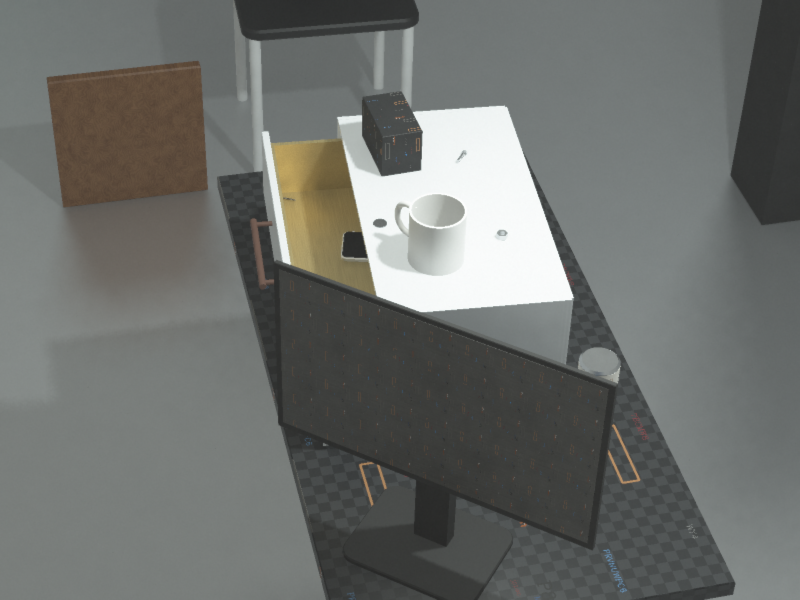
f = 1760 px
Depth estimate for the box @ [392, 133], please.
Close to 2.82 meters.
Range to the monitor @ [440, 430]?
2.46 meters.
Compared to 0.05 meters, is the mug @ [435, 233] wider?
yes
